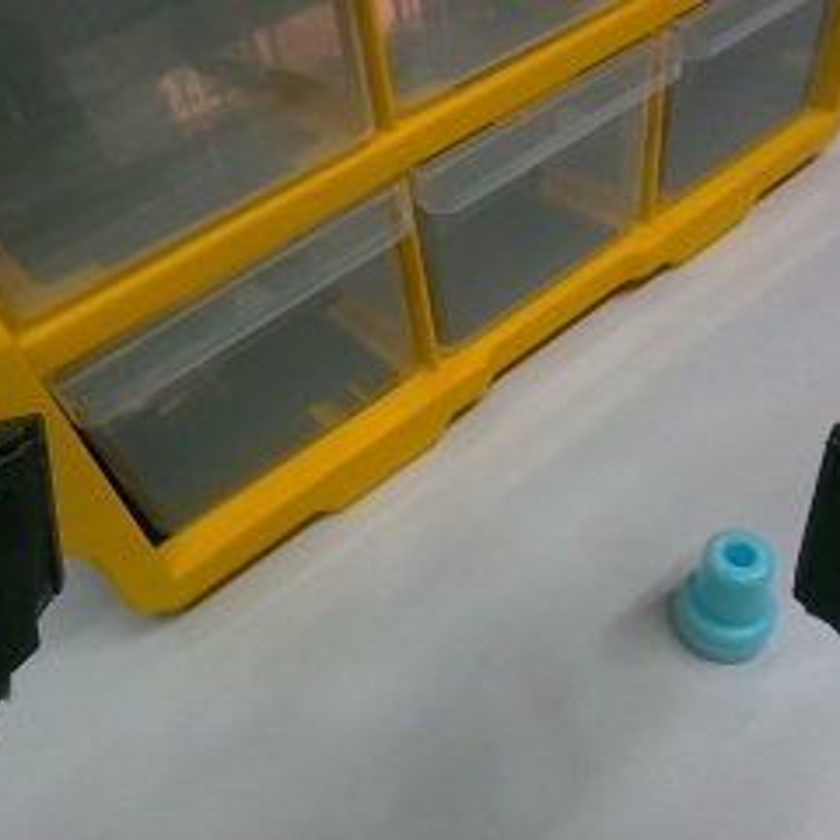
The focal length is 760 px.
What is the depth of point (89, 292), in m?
0.191
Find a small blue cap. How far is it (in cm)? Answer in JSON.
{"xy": [726, 596], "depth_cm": 20.1}
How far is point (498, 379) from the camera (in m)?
0.313
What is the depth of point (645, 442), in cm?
27.6
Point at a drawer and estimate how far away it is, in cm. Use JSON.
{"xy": [201, 400], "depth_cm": 23.2}
